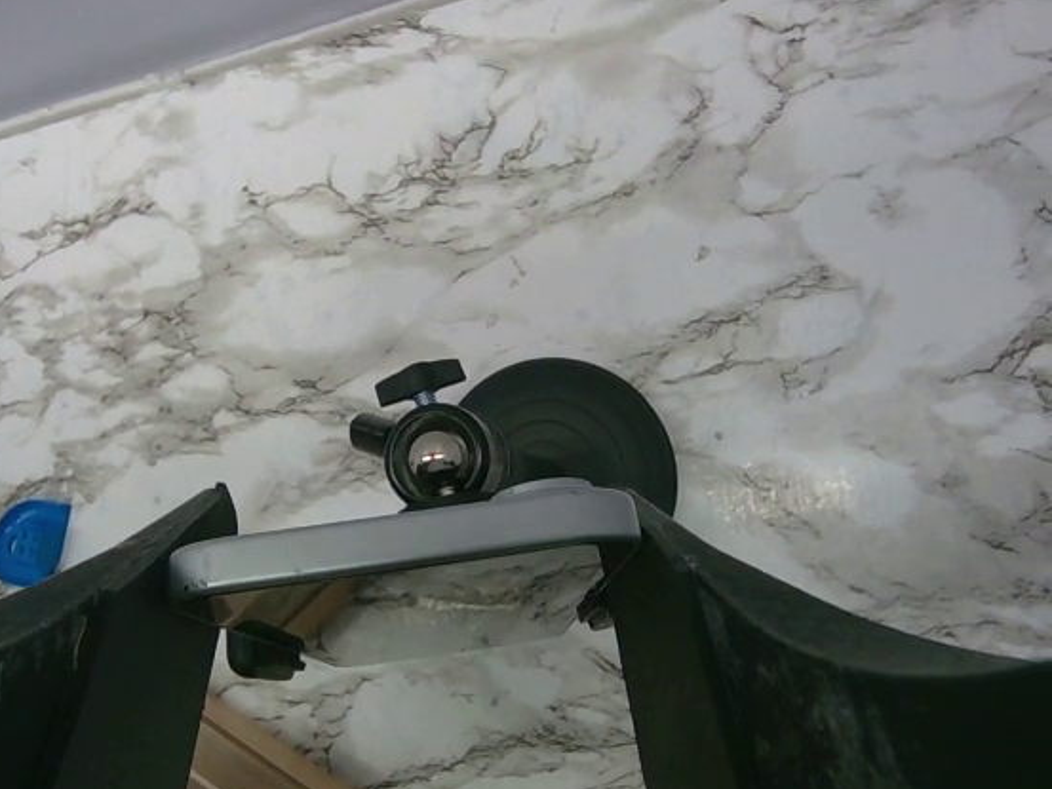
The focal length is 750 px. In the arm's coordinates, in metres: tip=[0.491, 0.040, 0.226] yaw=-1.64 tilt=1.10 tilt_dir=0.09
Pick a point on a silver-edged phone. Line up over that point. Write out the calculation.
Silver-edged phone: at (387, 554)
Going straight down, the gripper lands at: (457, 515)
Gap right in the picture: about 0.008 m (measured in the arm's xy plane; from this camera angle, the point appears left of the landing spot)
Gap up in the picture: about -0.009 m
Picture right, in the arm's axes = (cos(yaw), sin(yaw)) = (cos(-1.64), sin(-1.64)) = (-0.069, -0.998)
Picture up, in the arm's axes = (-sin(yaw), cos(yaw)) = (0.998, -0.069)
Move = gap right * picture right + gap up * picture up = 0.008 * (-0.069, -0.998) + (-0.009) * (0.998, -0.069) = (-0.010, -0.007) m
Target = tip + move = (0.491, 0.040) + (-0.010, -0.007) = (0.481, 0.033) m
Length of the move = sqrt((-0.010)^2 + (-0.007)^2) = 0.012 m
Already lined up (within 0.02 m)? 0.012 < 0.02, so yes
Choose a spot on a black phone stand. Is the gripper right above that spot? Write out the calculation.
Black phone stand: at (567, 428)
Going straight down, the gripper lands at: (457, 515)
Gap right in the picture: about 0.002 m
Gap up in the picture: about 0.048 m
Picture right, in the arm's axes = (cos(yaw), sin(yaw)) = (cos(-1.64), sin(-1.64)) = (-0.069, -0.998)
Picture up, in the arm's axes = (-sin(yaw), cos(yaw)) = (0.998, -0.069)
Move = gap right * picture right + gap up * picture up = 0.002 * (-0.069, -0.998) + 0.048 * (0.998, -0.069) = (0.048, -0.005) m
Target = tip + move = (0.491, 0.040) + (0.048, -0.005) = (0.539, 0.035) m
Length of the move = sqrt(0.048^2 + (-0.005)^2) = 0.048 m
Lined up (within 0.02 m)? 0.048 >= 0.02, so no
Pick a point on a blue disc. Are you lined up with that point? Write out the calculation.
Blue disc: at (25, 538)
Going straight down, the gripper lands at: (457, 515)
Gap right in the picture: about -0.304 m
Gap up in the picture: about 0.005 m (measured in the arm's xy plane; from this camera angle, the point appears below the landing spot)
Picture right, in the arm's axes = (cos(yaw), sin(yaw)) = (cos(-1.64), sin(-1.64)) = (-0.069, -0.998)
Picture up, in the arm's axes = (-sin(yaw), cos(yaw)) = (0.998, -0.069)
Move = gap right * picture right + gap up * picture up = -0.304 * (-0.069, -0.998) + 0.005 * (0.998, -0.069) = (0.026, 0.303) m
Target = tip + move = (0.491, 0.040) + (0.026, 0.303) = (0.517, 0.343) m
Length of the move = sqrt(0.026^2 + 0.303^2) = 0.304 m
Lined up (within 0.02 m)? 0.304 >= 0.02, so no
